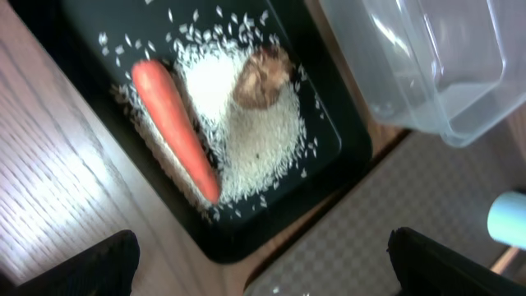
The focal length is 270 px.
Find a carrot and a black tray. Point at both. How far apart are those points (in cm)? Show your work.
Carrot: pixel (158, 91), depth ≈ 20.7 cm
Black tray: pixel (64, 21), depth ≈ 20.9 cm
Gap across the image ≈ 9.4 cm
Depth gap = 20.9 - 20.7 = 0.2 cm
Total distance = √(gap across the image² + depth gap²) = √(9.4² + 0.2²) = 9.4 cm
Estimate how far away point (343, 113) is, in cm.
26.8
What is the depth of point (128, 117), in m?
0.230
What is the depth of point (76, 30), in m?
0.211
